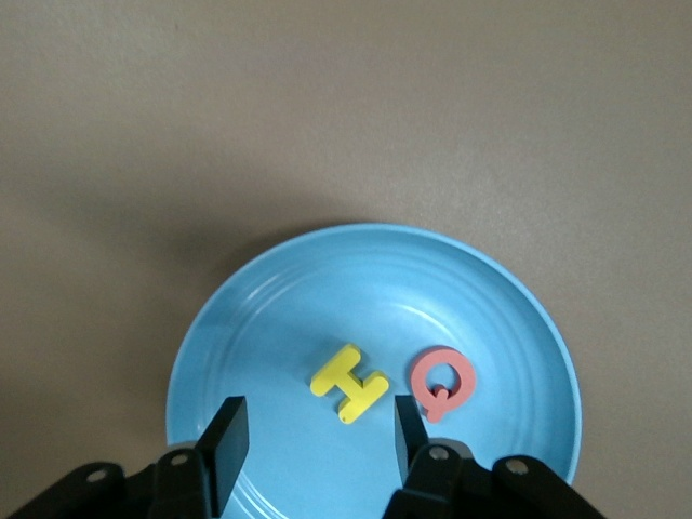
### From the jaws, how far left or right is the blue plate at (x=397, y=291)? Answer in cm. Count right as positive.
3.6

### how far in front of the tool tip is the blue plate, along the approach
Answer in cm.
4.9

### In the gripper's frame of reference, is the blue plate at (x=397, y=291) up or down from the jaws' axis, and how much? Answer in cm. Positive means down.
-3.9

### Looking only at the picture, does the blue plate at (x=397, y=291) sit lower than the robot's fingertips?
no

